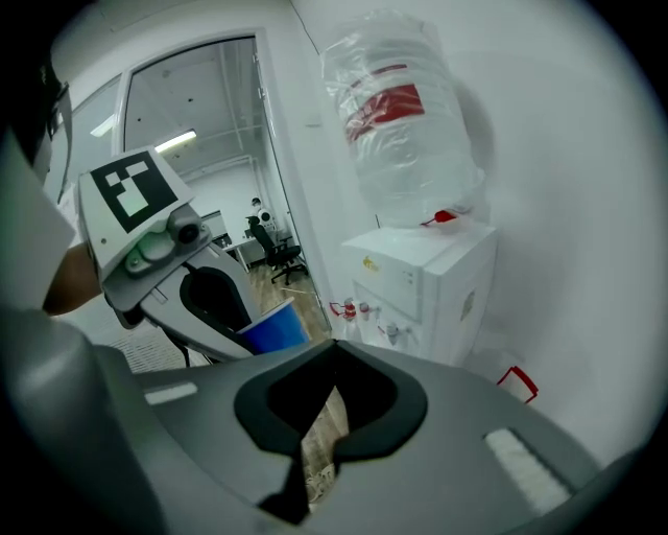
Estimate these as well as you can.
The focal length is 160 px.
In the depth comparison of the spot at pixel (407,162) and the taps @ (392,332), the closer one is the spot at pixel (407,162).
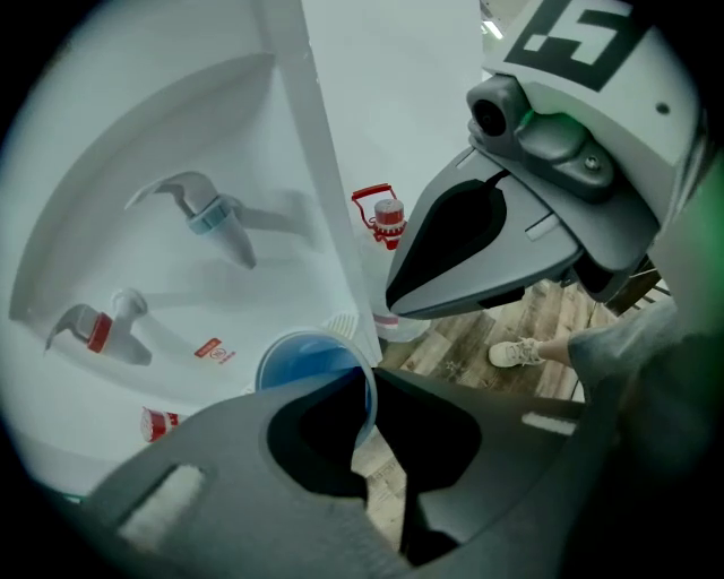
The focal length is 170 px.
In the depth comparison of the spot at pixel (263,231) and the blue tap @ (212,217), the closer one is the blue tap @ (212,217).
